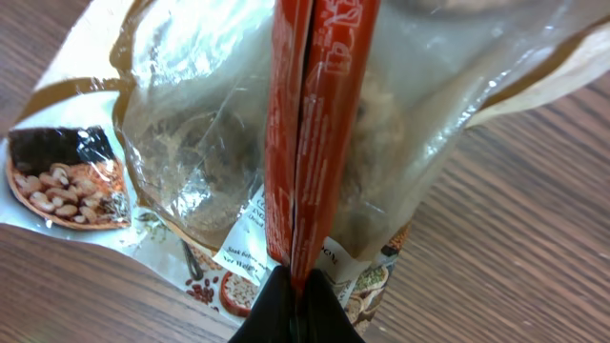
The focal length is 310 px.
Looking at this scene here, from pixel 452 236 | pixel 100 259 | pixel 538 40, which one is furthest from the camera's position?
pixel 100 259

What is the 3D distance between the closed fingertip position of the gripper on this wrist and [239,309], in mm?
43

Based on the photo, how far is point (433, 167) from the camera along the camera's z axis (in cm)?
10.8

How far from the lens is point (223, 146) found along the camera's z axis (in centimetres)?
11.0

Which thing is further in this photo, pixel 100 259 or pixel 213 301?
pixel 100 259

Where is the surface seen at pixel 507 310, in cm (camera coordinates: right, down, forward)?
(8.2, 5.6, 12.3)

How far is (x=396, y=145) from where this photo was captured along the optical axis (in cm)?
10.5

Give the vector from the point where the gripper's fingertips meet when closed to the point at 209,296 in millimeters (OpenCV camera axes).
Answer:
(-38, 17, 31)

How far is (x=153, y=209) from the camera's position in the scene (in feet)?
0.397

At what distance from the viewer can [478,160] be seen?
0.111m

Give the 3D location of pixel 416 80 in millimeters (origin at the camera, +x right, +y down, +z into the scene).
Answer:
(38, -30, 104)

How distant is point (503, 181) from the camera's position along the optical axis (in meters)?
0.112

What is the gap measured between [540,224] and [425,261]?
0.043m

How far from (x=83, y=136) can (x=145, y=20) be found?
0.164 ft

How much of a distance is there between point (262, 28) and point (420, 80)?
55 mm

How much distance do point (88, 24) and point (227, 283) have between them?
4.45 inches

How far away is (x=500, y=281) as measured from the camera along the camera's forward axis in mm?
120

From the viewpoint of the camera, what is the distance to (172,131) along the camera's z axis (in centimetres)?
11.3

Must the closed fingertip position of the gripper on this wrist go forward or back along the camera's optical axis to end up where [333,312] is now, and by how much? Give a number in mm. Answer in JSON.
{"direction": "back", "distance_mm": 30}

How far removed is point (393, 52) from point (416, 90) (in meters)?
0.015

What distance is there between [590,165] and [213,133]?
0.434ft

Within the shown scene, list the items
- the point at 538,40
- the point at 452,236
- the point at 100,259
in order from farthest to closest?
the point at 100,259 → the point at 452,236 → the point at 538,40

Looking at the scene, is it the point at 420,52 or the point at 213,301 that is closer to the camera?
the point at 420,52

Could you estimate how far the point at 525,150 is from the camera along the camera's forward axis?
0.108 m

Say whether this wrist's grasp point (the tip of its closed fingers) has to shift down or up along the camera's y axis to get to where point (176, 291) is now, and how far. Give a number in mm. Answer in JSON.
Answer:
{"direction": "down", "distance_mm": 22}

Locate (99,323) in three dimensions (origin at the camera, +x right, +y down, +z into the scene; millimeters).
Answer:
(-104, 79, 158)
